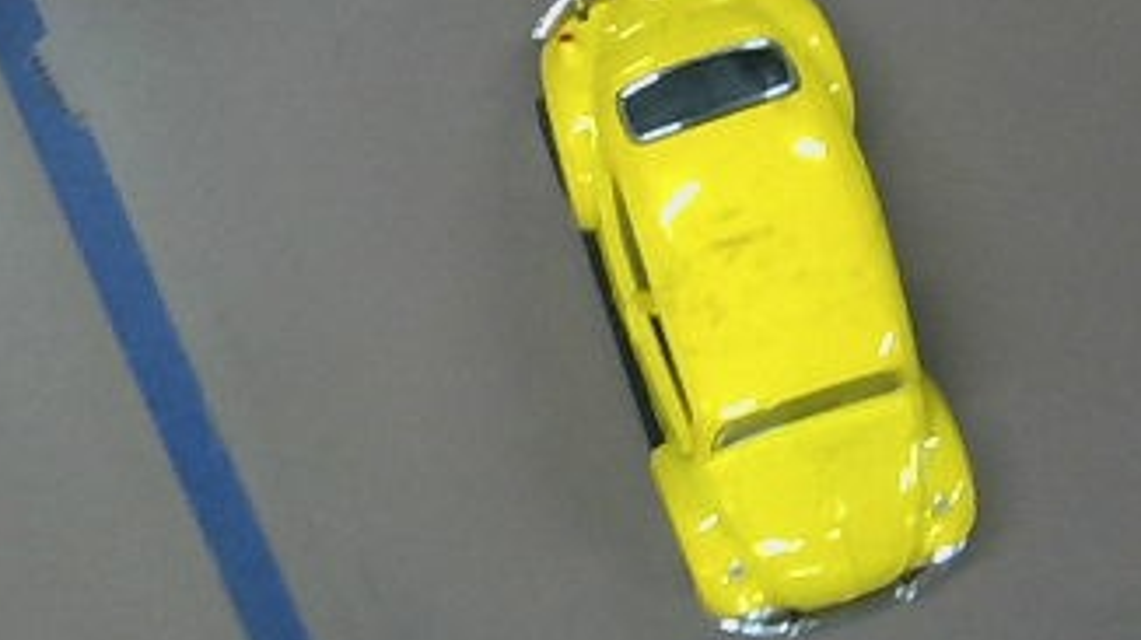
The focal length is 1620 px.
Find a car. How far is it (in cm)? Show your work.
Pixel: (761, 337)
Edge pixels: (618, 322), (891, 237)
Size in pixels = √((891 - 618)² + (322 - 237)²) = 286 px
True size ≈ 4.4 cm
Depth = focal length · true size / size in pixels = 1620 · 4.4 / 286 = 24.9 cm
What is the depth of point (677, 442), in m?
0.26
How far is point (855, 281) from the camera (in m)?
0.24
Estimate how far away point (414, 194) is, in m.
0.27
